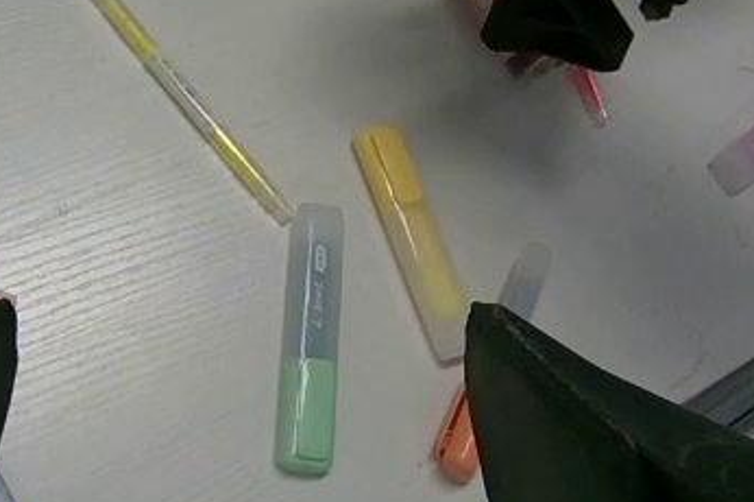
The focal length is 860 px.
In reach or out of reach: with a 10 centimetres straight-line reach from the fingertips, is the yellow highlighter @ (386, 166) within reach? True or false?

False

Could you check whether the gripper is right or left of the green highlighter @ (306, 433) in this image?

Left

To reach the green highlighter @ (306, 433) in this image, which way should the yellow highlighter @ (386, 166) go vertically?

Down

